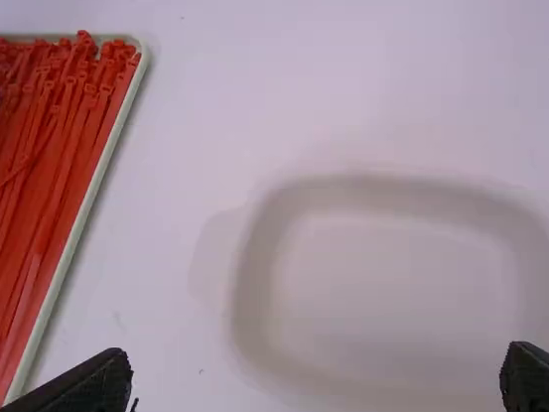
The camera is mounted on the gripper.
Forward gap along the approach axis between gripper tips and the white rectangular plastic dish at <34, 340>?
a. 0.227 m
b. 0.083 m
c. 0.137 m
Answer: c
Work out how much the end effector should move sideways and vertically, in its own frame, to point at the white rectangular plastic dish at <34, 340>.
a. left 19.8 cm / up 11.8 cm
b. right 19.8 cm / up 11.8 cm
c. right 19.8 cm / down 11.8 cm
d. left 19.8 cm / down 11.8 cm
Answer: d
